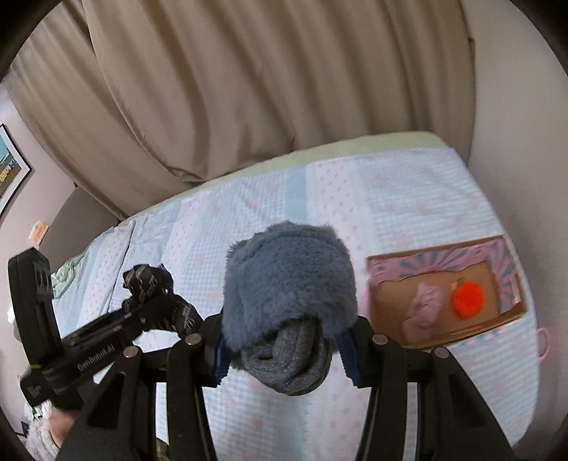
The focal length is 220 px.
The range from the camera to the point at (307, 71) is 22.8 in.
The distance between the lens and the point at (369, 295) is 16.1 in.
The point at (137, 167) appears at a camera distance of 33.5 in.
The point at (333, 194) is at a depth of 23.6 in.
